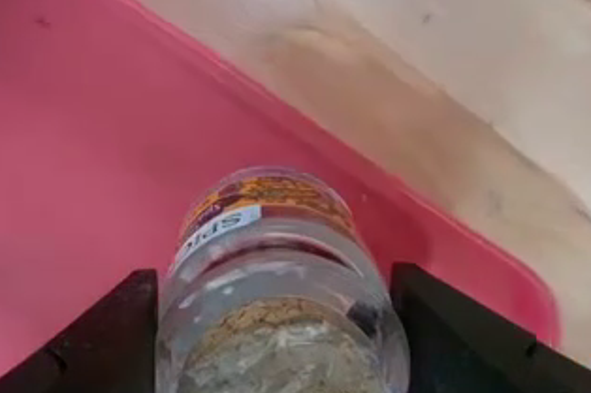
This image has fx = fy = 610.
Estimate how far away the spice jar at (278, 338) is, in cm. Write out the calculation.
Actual span ≈ 3.6 cm
Endpoints: (159, 338), (405, 338)
Span in pixels = 405 - 159 = 246 px
Distance from the camera = focal length × actual span / span in pixels = 610 × 3.6 / 246 = 8.9 cm
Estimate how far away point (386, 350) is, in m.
0.087
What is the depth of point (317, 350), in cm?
8.2
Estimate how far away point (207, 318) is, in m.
0.087
